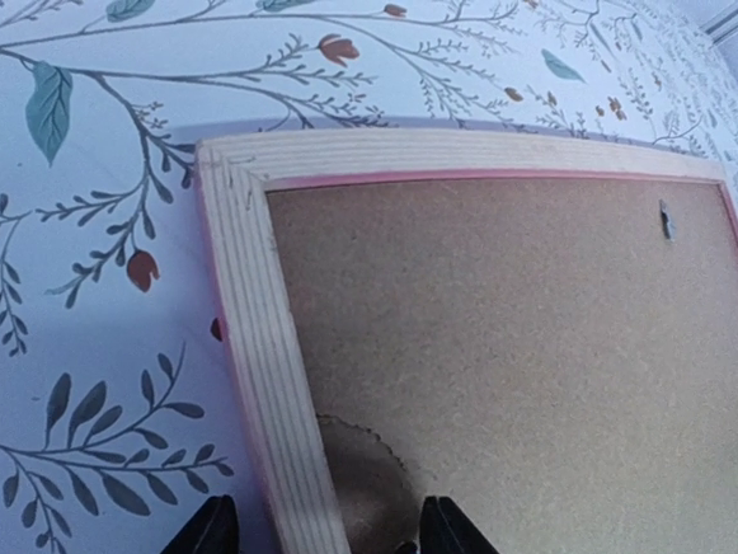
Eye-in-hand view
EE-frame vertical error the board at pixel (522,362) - up by 1.9 cm
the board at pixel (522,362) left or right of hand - right
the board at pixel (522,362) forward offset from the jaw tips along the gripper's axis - 3.7 cm
